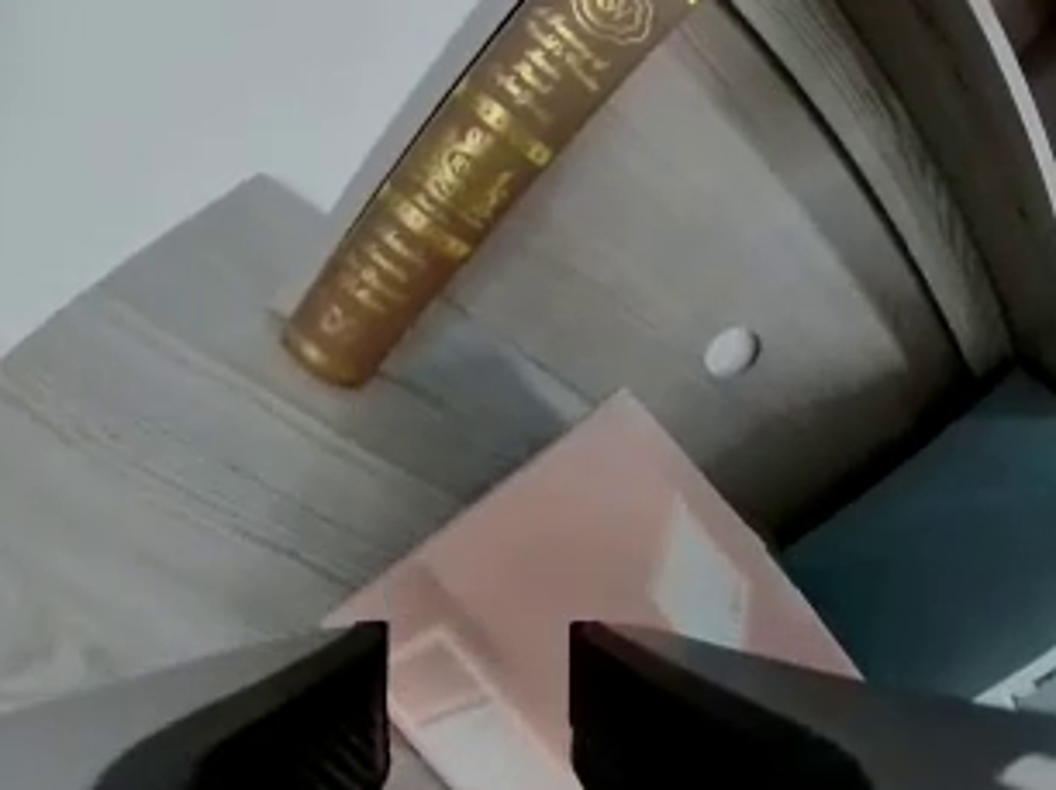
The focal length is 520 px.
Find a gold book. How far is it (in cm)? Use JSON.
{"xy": [609, 5], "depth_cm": 14.6}
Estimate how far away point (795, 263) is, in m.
0.367
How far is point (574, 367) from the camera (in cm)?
42.7
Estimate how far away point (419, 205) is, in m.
0.189
